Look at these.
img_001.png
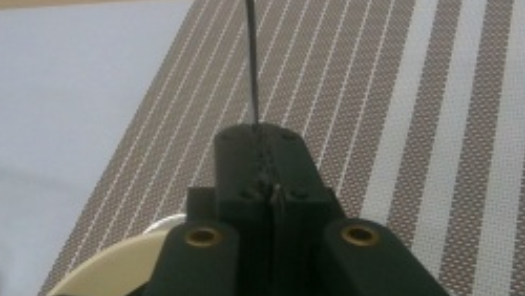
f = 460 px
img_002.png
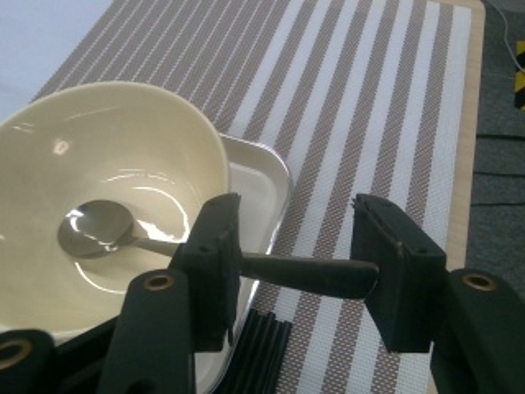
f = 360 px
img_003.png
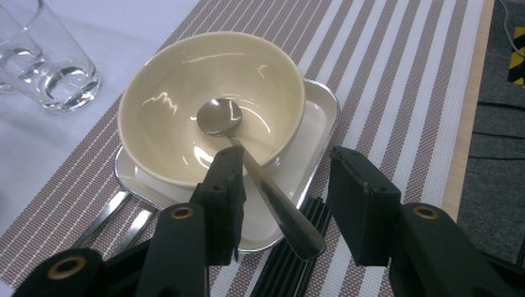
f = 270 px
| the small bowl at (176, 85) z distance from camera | 21 cm |
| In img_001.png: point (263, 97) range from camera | 26 cm |
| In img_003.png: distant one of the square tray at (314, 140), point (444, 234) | the square tray at (314, 140) |
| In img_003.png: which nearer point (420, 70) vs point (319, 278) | point (319, 278) |
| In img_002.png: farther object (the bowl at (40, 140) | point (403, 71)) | point (403, 71) |
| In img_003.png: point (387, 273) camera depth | 18 cm |
